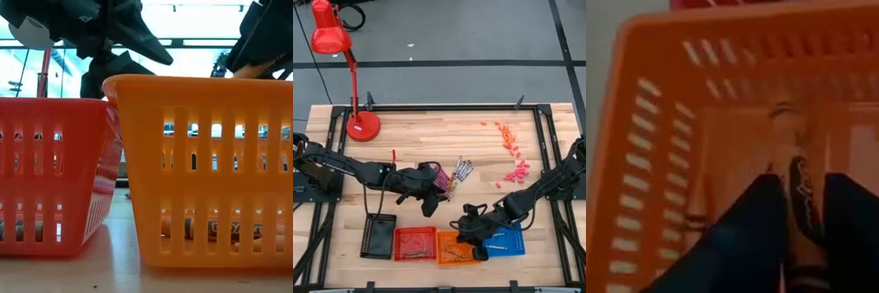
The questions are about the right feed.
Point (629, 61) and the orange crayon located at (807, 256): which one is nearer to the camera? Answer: the orange crayon located at (807, 256)
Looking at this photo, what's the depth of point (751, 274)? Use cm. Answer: around 6.8 centimeters
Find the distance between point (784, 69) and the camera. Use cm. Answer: around 19.8 centimeters
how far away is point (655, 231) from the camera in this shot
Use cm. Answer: around 19.6 centimeters
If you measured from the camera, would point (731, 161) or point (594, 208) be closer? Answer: point (594, 208)
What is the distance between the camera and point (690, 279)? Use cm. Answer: around 6.7 centimeters
